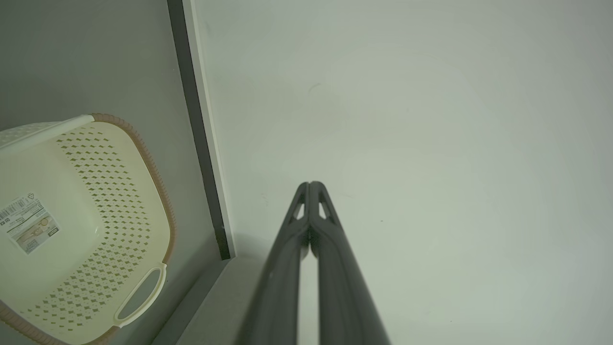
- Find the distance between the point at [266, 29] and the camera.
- Around 49.6 cm.
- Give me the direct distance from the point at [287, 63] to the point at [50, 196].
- Around 49.6 cm.
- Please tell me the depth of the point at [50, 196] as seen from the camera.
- Around 33.8 cm.
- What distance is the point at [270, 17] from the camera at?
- Around 48.2 cm.
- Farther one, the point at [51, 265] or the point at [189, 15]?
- The point at [189, 15].
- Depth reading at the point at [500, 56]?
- Around 41.7 cm.
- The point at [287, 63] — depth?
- Around 52.2 cm.
